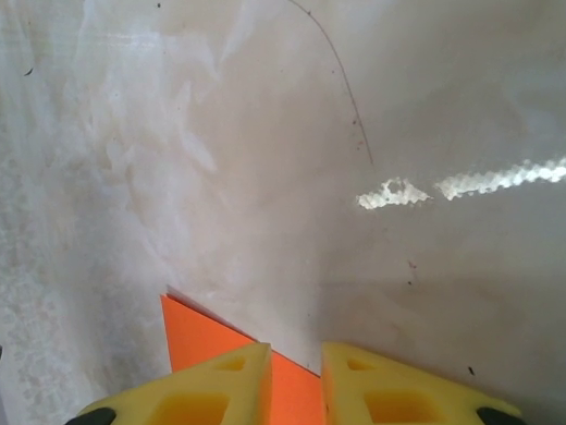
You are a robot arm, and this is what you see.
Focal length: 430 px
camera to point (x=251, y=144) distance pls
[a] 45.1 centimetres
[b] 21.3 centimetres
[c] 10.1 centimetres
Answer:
[c]
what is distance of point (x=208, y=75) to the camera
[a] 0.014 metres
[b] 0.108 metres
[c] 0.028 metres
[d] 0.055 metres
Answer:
[b]
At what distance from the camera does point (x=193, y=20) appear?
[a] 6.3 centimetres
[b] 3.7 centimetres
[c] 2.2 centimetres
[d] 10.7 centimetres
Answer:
[d]
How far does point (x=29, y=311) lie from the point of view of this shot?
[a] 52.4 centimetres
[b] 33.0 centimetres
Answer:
[b]
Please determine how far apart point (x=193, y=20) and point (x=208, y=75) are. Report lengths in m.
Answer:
0.015 metres.
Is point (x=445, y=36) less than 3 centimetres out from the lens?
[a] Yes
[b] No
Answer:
[b]
